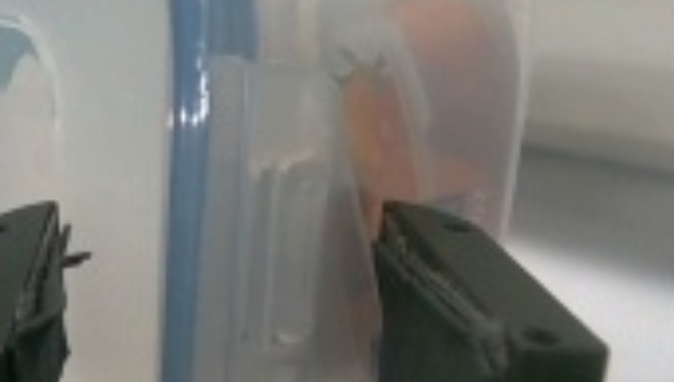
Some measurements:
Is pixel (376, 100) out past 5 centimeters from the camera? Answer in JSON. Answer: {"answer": true}
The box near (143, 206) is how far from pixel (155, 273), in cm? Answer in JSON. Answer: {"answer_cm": 0.7}
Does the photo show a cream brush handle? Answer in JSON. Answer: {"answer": false}
